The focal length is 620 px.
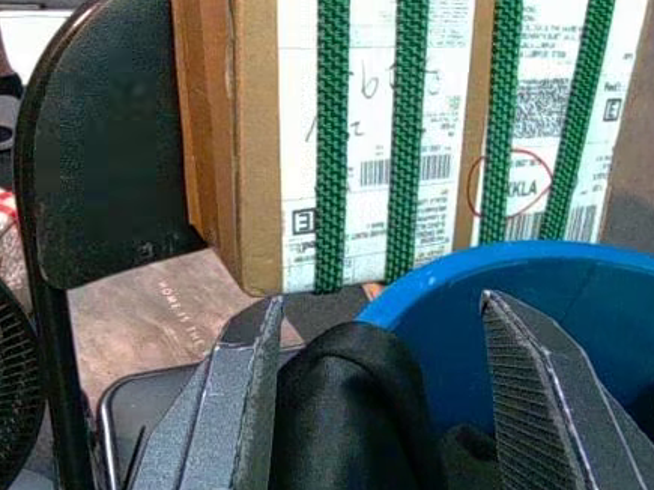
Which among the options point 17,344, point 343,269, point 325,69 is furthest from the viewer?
point 17,344

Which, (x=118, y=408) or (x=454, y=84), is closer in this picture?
(x=454, y=84)

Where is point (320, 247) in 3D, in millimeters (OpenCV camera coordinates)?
(-2, 1, 294)

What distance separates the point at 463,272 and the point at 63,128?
22.6 cm

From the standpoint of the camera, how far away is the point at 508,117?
31.2cm

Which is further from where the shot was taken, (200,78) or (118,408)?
(118,408)

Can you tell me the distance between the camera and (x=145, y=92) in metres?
0.35

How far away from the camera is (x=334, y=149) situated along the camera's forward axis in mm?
279

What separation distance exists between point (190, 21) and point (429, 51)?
117mm

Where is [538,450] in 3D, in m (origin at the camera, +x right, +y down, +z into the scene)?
(0.027, 0.027, 0.081)

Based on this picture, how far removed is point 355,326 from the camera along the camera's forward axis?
0.23 meters

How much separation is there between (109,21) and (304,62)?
134 millimetres

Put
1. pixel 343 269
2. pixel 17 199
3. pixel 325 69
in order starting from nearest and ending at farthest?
1. pixel 325 69
2. pixel 343 269
3. pixel 17 199

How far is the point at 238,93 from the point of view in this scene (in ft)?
0.84

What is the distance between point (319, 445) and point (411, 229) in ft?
0.47

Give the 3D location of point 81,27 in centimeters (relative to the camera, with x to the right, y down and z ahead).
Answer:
(-13.2, -11.7, 32.8)

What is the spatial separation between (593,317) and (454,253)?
9.3 cm

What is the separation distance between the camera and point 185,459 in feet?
0.23

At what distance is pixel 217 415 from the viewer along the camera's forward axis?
0.252ft

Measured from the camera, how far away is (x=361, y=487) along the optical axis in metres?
0.19

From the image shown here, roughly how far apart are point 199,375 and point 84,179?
0.29 metres

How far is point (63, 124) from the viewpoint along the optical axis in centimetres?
33.4

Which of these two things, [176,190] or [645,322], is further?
[176,190]
